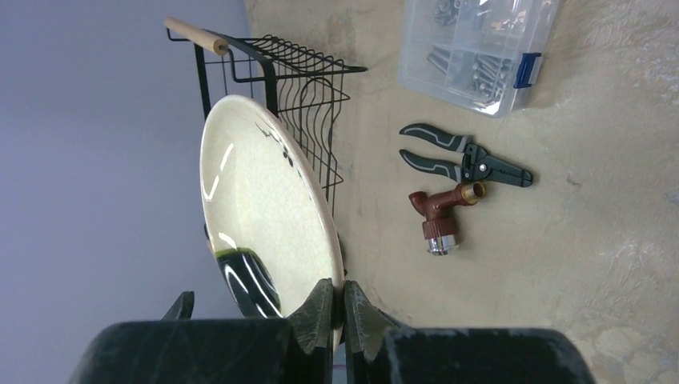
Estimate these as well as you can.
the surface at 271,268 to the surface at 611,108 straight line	10.8 inches
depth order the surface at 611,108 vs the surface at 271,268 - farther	The surface at 611,108
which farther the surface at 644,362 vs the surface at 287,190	The surface at 644,362
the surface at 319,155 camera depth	26.0 inches
